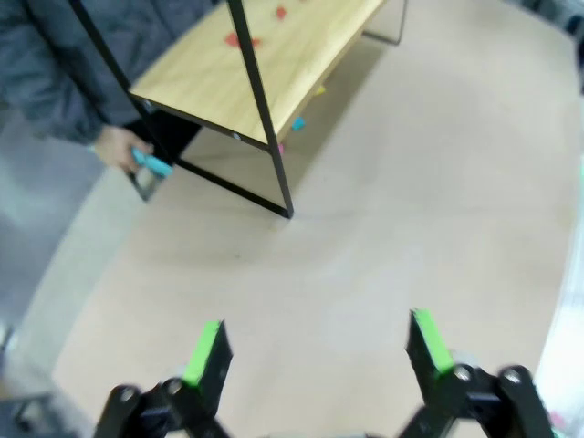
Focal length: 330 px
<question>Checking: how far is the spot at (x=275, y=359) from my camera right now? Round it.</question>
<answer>37 centimetres</answer>
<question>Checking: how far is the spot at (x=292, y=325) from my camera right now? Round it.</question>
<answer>38 centimetres</answer>
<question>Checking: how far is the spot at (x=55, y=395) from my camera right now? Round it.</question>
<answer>118 centimetres</answer>
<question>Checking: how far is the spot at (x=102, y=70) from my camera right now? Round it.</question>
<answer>47 centimetres</answer>
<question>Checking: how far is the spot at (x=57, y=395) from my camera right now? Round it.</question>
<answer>119 centimetres</answer>
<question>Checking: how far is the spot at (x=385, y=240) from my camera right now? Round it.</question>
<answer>41 centimetres</answer>
